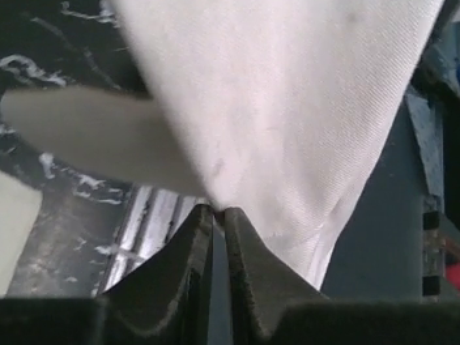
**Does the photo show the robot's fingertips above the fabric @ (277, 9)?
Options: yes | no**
no

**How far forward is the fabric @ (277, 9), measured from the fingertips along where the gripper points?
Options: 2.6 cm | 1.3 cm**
2.6 cm

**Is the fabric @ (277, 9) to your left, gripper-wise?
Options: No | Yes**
No

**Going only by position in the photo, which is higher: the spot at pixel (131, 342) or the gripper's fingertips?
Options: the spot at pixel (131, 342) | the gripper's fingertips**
the gripper's fingertips

